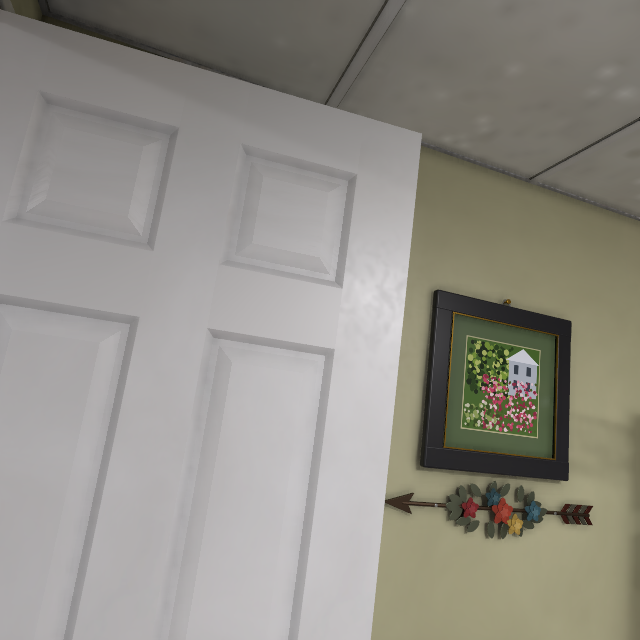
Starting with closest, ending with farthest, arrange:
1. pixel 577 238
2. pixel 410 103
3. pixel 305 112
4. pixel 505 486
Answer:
pixel 305 112, pixel 410 103, pixel 505 486, pixel 577 238

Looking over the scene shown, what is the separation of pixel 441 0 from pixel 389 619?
1236 mm

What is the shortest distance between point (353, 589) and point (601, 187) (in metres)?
1.243

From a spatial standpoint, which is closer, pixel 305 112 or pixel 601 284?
pixel 305 112

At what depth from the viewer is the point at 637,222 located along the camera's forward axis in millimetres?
1435

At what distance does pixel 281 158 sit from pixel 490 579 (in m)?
1.076

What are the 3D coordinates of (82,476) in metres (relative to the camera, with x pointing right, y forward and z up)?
(-0.322, 0.612, -0.212)

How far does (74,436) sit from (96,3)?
0.829m

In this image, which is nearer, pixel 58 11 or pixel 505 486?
pixel 58 11

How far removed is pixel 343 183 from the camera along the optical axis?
2.549 feet

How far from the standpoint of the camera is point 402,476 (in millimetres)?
1056

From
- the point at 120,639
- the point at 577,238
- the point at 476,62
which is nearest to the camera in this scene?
the point at 120,639

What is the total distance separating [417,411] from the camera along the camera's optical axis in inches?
42.92

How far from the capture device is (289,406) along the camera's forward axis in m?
0.692

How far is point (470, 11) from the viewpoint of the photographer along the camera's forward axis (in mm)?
792

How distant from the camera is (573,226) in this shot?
1340mm

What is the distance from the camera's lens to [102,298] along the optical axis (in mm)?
644

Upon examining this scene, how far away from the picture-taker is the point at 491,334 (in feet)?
3.850

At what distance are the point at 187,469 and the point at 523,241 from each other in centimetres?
107.5

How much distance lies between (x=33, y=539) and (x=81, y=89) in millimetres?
636

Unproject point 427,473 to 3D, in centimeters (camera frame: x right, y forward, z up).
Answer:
(25.7, 107.8, -36.6)

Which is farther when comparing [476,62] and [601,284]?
[601,284]

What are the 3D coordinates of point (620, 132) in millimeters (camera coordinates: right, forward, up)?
(692, 1040, 432)
